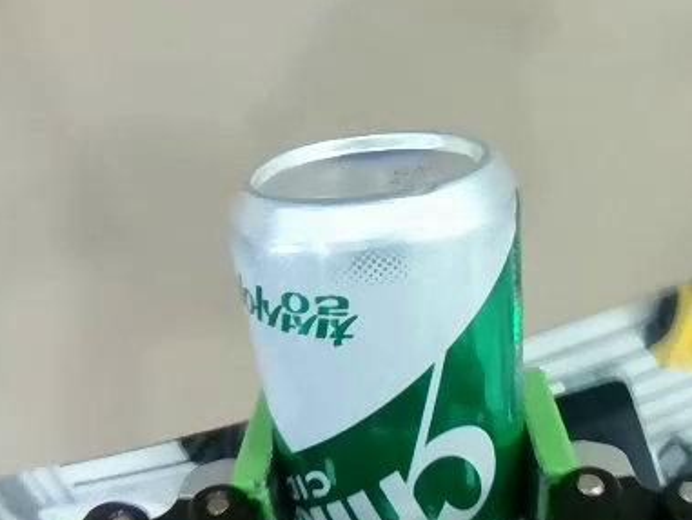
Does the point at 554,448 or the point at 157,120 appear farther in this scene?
the point at 157,120

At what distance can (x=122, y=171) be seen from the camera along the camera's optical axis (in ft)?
1.213

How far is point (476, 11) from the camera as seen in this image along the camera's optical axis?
0.337 metres

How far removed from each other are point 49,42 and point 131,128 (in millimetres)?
71

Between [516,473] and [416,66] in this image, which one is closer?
[516,473]

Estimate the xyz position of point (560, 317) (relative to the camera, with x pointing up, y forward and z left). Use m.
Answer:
(-0.039, 0.419, -0.142)

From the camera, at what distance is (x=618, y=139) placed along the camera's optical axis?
369 mm

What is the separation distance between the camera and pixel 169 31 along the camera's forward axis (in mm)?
337

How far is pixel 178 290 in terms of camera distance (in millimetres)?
403

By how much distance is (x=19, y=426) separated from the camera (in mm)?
447

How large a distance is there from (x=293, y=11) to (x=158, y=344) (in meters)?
0.227

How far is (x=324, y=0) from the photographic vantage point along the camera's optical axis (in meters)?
0.333

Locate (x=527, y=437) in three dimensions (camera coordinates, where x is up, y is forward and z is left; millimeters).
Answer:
(-35, 124, -36)

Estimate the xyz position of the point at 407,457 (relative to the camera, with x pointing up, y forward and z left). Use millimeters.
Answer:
(-33, 108, -10)

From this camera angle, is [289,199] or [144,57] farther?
[144,57]

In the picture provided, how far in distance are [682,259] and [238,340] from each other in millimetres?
300

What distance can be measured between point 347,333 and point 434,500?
38 millimetres

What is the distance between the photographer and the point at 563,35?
342 mm

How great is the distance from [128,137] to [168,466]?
1.289ft

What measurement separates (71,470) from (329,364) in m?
0.648

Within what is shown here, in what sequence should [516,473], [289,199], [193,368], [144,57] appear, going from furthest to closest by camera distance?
1. [193,368]
2. [144,57]
3. [516,473]
4. [289,199]

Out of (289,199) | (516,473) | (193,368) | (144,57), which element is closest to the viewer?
(289,199)

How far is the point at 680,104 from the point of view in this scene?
36.0cm
